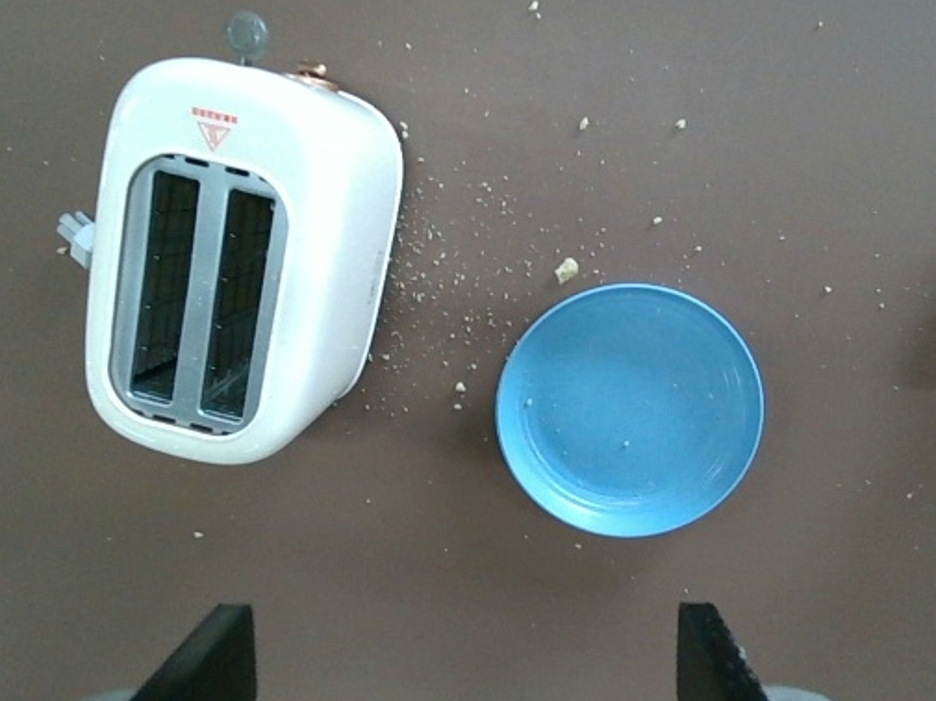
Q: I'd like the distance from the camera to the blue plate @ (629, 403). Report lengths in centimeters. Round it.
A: That's 55 centimeters.
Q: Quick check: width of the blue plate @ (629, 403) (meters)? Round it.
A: 0.20 meters or so.
